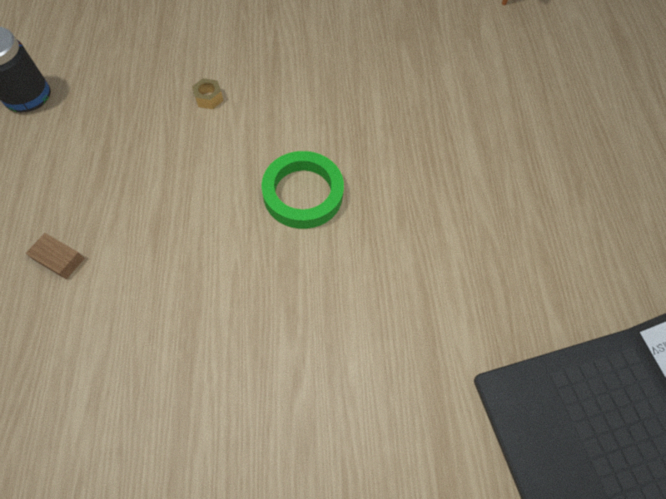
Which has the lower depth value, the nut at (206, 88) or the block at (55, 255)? block
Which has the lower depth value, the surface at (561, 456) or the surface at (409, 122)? surface at (561, 456)
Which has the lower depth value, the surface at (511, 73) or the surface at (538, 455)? surface at (538, 455)
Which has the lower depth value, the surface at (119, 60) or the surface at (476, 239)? surface at (476, 239)
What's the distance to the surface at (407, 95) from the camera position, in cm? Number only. 75.1
